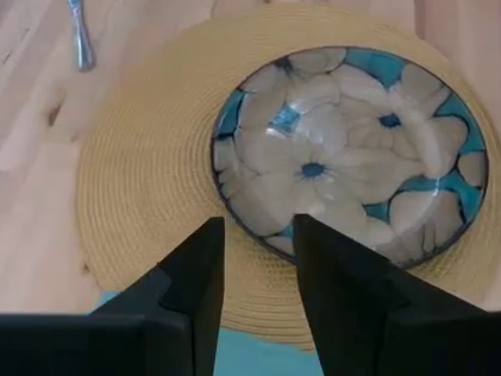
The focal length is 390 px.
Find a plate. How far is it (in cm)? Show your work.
Location: (348, 141)
Edge pixels: (210, 146), (487, 164)
Apparent size = sqrt((487 - 210)**2 + (164 - 146)**2) = 278 px
Physical size ~ 21.4 cm
Distance = focal length * physical size / apparent size = 390 * 21.4 / 278 = 30.0 cm
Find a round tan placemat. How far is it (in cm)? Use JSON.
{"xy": [146, 194], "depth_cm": 34.3}
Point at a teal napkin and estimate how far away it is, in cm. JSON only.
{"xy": [250, 357], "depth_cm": 25.6}
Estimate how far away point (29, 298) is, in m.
0.315
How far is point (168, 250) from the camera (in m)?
0.315
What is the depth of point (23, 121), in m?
0.410
